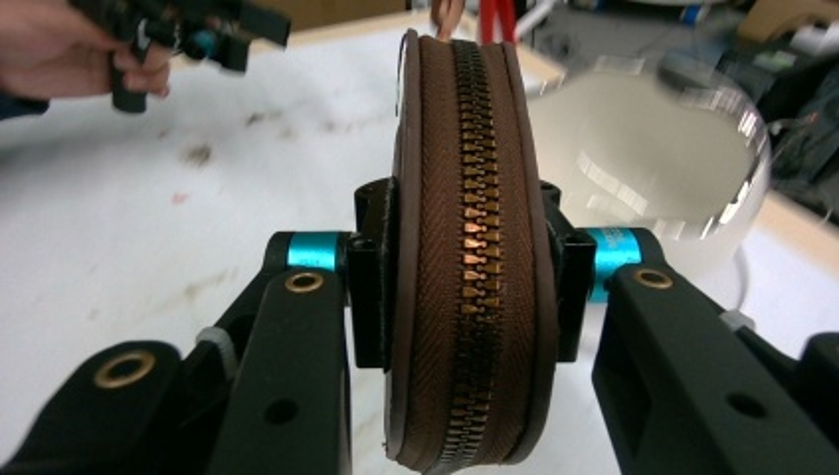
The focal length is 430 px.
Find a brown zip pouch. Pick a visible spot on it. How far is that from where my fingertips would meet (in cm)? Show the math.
Where the fingertips would meet: pixel (453, 262), depth ≈ 11.2 cm
Brown zip pouch: pixel (473, 351), depth ≈ 7.7 cm
Forward = object depth − fingertip depth = 7.7 − 11.2 = -3.5 cm
Right of the fingertips ≈ 0.1 cm
Down from the fingertips ≈ 1.4 cm
Straight-line distance = √(forward² + right² + down²) = √((-3.5)² + 0.1² + 1.4²) = 3.8 cm
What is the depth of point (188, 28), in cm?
28.5
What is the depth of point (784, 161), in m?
1.314
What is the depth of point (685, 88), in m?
0.220
